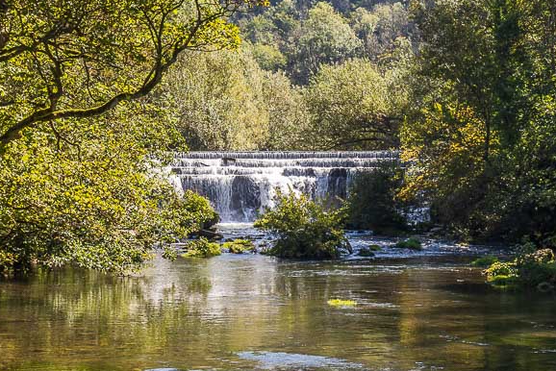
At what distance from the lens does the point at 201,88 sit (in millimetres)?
73681

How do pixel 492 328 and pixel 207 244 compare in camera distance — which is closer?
pixel 492 328

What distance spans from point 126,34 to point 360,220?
2993 cm

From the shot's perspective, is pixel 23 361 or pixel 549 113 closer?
pixel 23 361

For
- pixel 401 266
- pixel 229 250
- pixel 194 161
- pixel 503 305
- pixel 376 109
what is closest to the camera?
pixel 503 305

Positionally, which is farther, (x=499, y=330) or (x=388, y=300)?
(x=388, y=300)

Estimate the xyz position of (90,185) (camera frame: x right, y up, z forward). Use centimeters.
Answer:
(-350, -1, 1723)

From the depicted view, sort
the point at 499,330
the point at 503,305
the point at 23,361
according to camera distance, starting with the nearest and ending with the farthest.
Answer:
the point at 23,361
the point at 499,330
the point at 503,305

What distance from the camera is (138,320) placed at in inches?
764

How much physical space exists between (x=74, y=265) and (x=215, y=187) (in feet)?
64.2

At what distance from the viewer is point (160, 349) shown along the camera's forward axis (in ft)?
52.4

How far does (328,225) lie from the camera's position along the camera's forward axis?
3546cm

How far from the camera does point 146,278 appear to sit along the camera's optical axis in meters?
27.9

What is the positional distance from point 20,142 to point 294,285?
36.9 ft

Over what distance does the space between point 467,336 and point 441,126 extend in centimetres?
2768

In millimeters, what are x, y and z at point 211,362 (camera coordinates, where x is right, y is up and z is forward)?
(-1091, -2893, 14775)

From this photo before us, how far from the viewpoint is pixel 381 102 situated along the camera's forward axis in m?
67.1

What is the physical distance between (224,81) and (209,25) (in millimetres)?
60510

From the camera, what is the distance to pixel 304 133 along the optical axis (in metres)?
70.2

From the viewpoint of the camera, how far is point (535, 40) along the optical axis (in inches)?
1563

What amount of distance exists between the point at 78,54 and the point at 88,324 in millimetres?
5770

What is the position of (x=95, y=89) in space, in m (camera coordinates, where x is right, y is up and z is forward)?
(-3.59, 1.88, 18.21)

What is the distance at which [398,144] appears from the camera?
62759 mm
